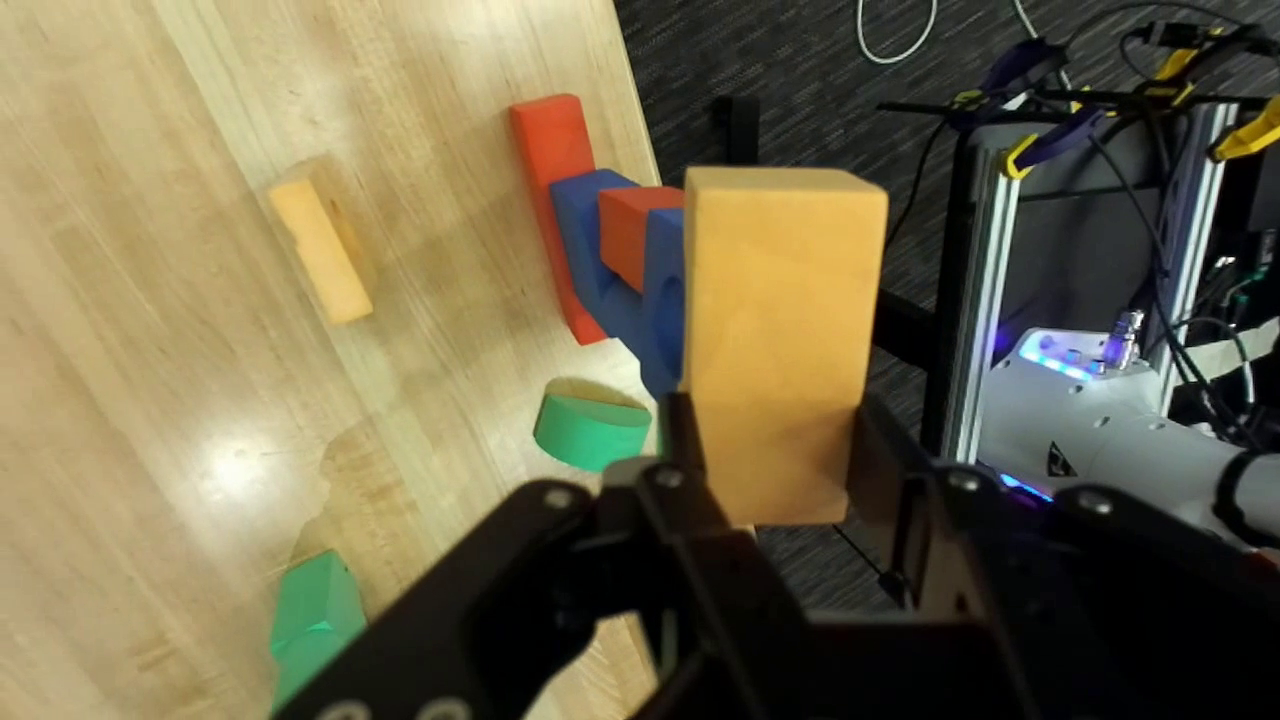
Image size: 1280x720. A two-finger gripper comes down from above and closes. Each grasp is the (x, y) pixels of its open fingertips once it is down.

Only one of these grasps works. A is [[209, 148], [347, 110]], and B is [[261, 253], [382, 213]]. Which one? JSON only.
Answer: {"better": "B", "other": "misses"}

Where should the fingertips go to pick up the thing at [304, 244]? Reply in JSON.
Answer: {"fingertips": [[285, 256], [367, 227]]}

